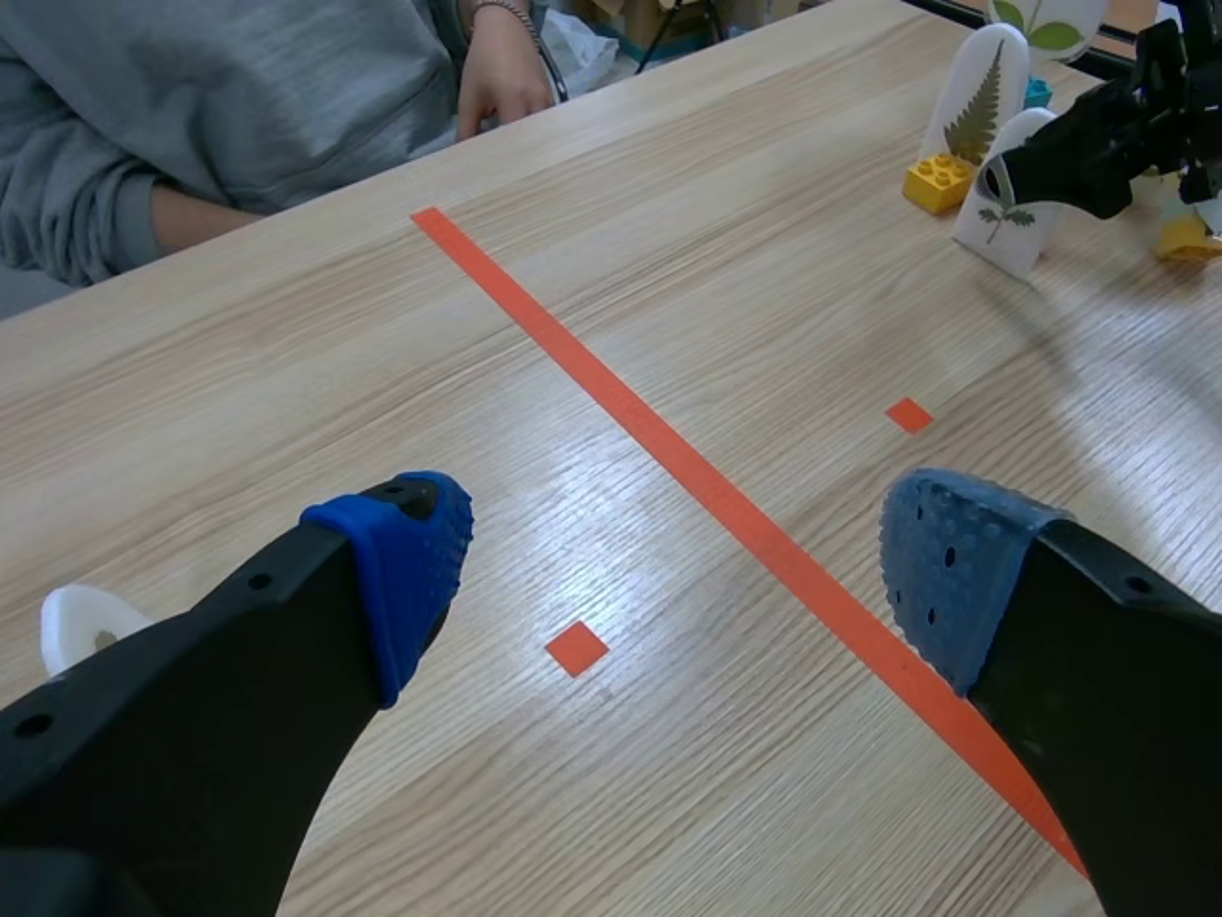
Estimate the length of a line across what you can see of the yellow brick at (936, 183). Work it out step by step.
Actual span ≈ 4.0 cm
Opposite edges: (924, 208), (950, 155)
Apparent span = √((950 − 924)² + (208 − 155)²) = 59 px
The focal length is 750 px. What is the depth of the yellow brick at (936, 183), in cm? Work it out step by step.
Depth = focal length × actual span / apparent span = 750 × 4.0 / 59 = 50.8 cm
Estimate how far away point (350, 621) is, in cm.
9.7
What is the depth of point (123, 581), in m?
0.346
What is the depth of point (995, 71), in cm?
45.6
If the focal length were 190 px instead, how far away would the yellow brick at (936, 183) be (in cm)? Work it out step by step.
Depth = focal length × actual span / apparent span = 190 × 4.0 / 59 = 12.9 cm
